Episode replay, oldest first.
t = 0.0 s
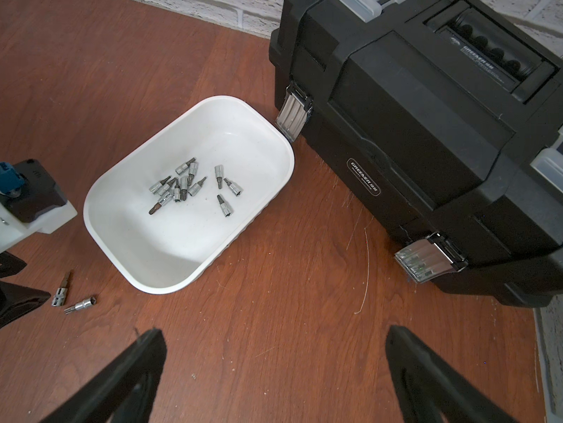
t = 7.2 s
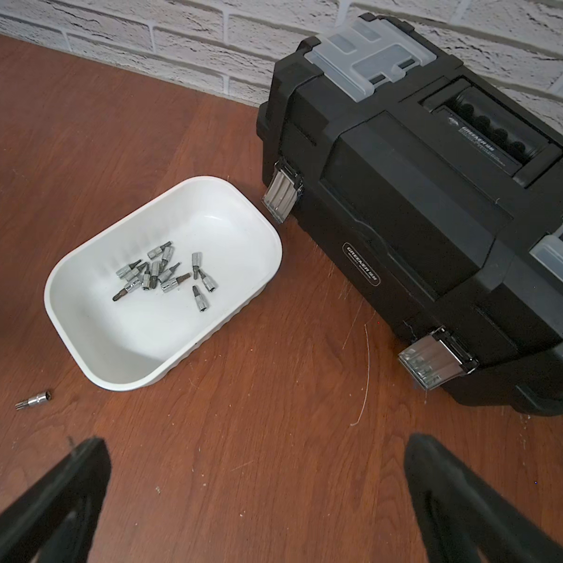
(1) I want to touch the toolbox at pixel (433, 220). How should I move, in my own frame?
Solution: 14.5 cm to the right, 0.9 cm up and 19.7 cm forward
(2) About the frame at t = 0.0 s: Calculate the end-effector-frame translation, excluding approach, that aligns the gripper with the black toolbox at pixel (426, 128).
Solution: 13.4 cm to the right and 5.2 cm up
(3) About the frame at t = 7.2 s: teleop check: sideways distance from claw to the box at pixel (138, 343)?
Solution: 14.5 cm to the left
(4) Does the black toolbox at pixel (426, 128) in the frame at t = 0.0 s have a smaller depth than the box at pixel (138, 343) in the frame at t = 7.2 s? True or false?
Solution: True
